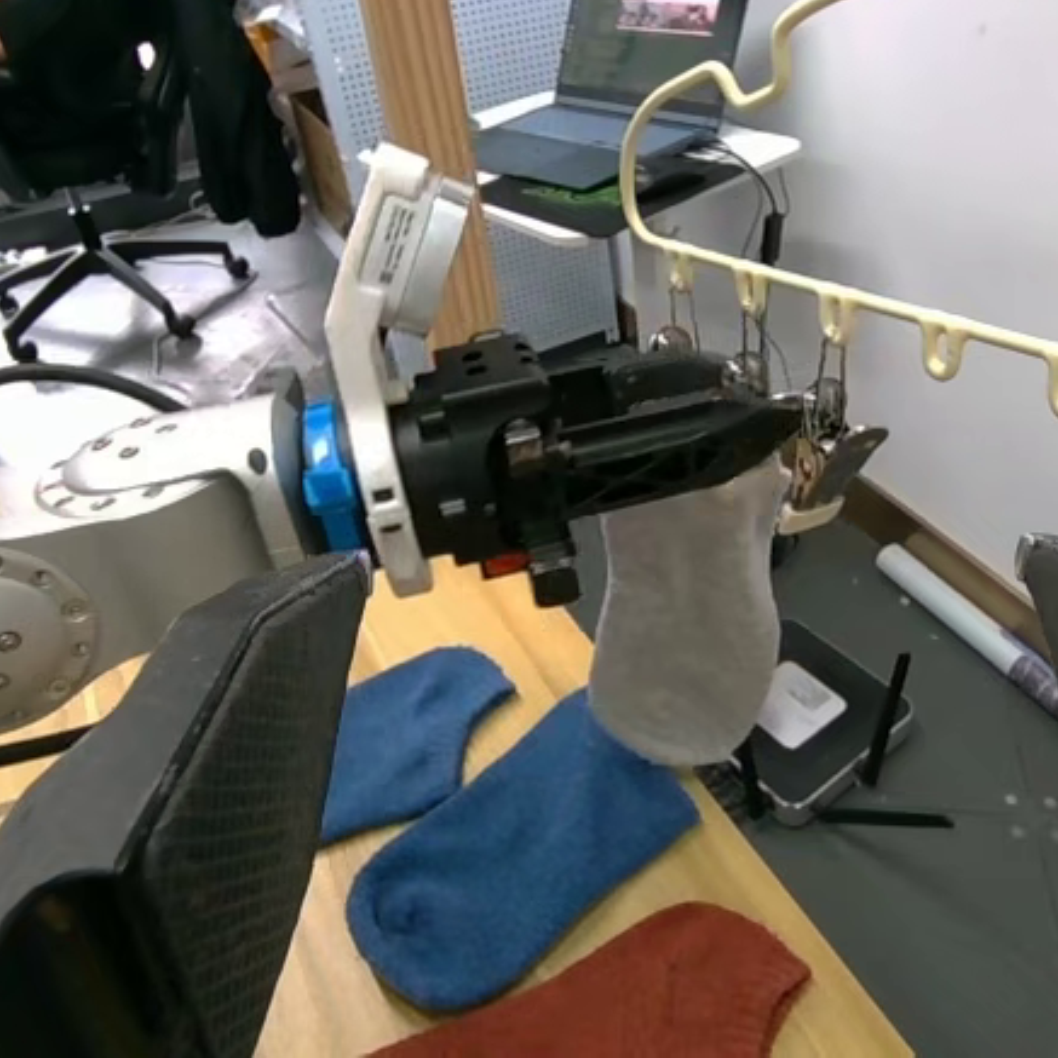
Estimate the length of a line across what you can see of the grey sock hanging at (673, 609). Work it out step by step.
Real size ≈ 7.1 cm
Endpoints: (601, 605), (777, 615)
Size in the image = sqrt((777 - 601)^2 + (615 - 605)^2) = 176 px
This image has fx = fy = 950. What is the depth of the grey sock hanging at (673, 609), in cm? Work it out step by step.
Depth = focal length * real size / size in the image = 950 * 7.1 / 176 = 38.3 cm
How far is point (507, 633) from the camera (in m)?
0.506
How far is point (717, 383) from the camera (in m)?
0.281
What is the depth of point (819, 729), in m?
1.058
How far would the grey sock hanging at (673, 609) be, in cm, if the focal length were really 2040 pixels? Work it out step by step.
Depth = focal length * real size / size in the image = 2040 * 7.1 / 176 = 82.3 cm
